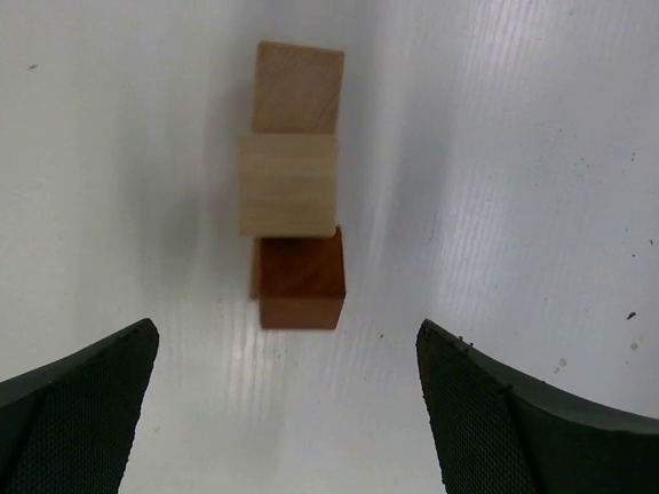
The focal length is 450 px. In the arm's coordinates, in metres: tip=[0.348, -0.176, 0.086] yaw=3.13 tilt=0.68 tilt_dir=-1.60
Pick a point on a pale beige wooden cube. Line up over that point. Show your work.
Pale beige wooden cube: at (288, 184)
Where the gripper would land: (284, 318)
Gap right in the image ≈ 0.001 m
Gap up in the image ≈ 0.047 m
Image right, in the arm's axes = (cos(yaw), sin(yaw)) = (cos(3.13), sin(3.13)) = (-1.000, 0.012)
Image up, in the arm's axes = (-sin(yaw), cos(yaw)) = (-0.012, -1.000)
Move = gap right * image right + gap up * image up = 0.001 * (-1.000, 0.012) + 0.047 * (-0.012, -1.000) = (-0.002, -0.047) m
Goal = tip + move = (0.348, -0.176) + (-0.002, -0.047) = (0.346, -0.223) m
Length of the move = sqrt((-0.002)^2 + (-0.047)^2) = 0.047 m
Already lined up (within 0.02 m)? 0.047 >= 0.02, so no
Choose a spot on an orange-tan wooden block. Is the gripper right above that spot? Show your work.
Orange-tan wooden block: at (299, 86)
Where the gripper would land: (284, 318)
Gap right in the image ≈ 0.005 m
Gap up in the image ≈ 0.080 m
Image right, in the arm's axes = (cos(yaw), sin(yaw)) = (cos(3.13), sin(3.13)) = (-1.000, 0.012)
Image up, in the arm's axes = (-sin(yaw), cos(yaw)) = (-0.012, -1.000)
Move = gap right * image right + gap up * image up = 0.005 * (-1.000, 0.012) + 0.080 * (-0.012, -1.000) = (-0.006, -0.080) m
Goal = tip + move = (0.348, -0.176) + (-0.006, -0.080) = (0.342, -0.256) m
Length of the move = sqrt((-0.006)^2 + (-0.080)^2) = 0.080 m
Lined up (within 0.02 m)? 0.080 >= 0.02, so no
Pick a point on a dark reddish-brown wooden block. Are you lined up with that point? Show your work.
Dark reddish-brown wooden block: at (300, 280)
Where the gripper would land: (284, 318)
Gap right in the image ≈ 0.006 m
Gap up in the image ≈ 0.015 m
Image right, in the arm's axes = (cos(yaw), sin(yaw)) = (cos(3.13), sin(3.13)) = (-1.000, 0.012)
Image up, in the arm's axes = (-sin(yaw), cos(yaw)) = (-0.012, -1.000)
Move = gap right * image right + gap up * image up = 0.006 * (-1.000, 0.012) + 0.015 * (-0.012, -1.000) = (-0.006, -0.015) m
Goal = tip + move = (0.348, -0.176) + (-0.006, -0.015) = (0.342, -0.191) m
Length of the move = sqrt((-0.006)^2 + (-0.015)^2) = 0.016 m
Lined up (within 0.02 m)? 0.016 < 0.02, so yes
